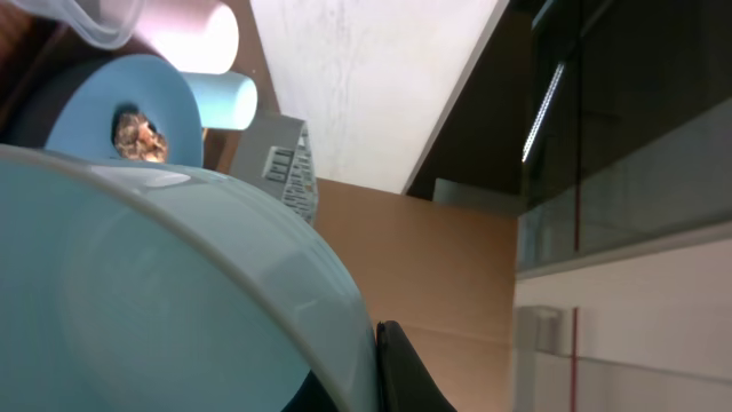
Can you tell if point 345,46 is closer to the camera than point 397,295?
Yes
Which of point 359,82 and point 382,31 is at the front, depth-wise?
point 382,31
